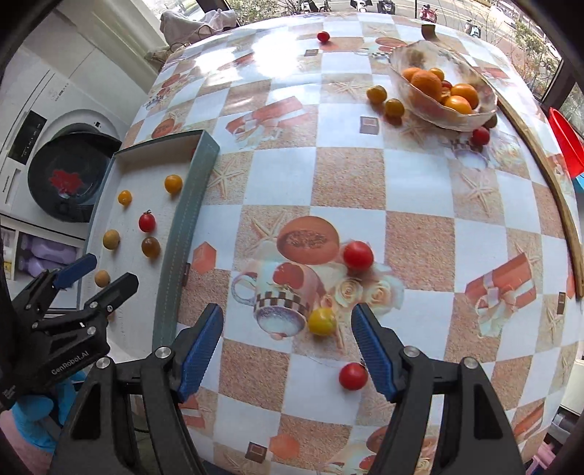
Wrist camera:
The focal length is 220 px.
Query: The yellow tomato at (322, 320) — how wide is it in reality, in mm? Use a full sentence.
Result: To grasp the yellow tomato at (322, 320), the gripper must open about 22 mm.
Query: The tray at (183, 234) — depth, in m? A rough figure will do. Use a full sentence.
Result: The estimated depth of the tray at (183, 234) from the camera is 0.21 m.
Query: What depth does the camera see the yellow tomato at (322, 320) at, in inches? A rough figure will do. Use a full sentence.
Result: The camera sees the yellow tomato at (322, 320) at a depth of 6 in.
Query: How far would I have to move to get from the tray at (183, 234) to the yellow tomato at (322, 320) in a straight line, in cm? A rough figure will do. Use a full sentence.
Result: A string stretched from the tray at (183, 234) to the yellow tomato at (322, 320) would measure 15 cm.
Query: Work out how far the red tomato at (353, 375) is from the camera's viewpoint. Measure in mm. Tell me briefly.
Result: The depth of the red tomato at (353, 375) is 142 mm.
